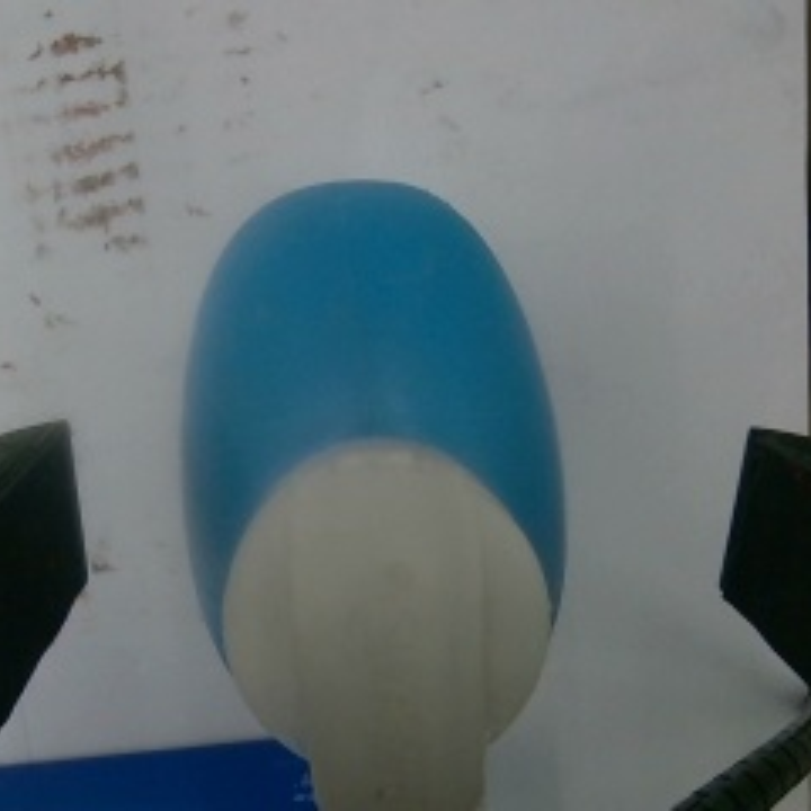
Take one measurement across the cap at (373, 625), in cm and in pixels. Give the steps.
True span ≈ 3.2 cm
Edges: (224, 625), (549, 625)
Span in pixels = 549 - 224 = 325 px
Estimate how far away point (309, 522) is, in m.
0.069
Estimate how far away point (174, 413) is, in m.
0.253
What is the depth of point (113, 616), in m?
0.263
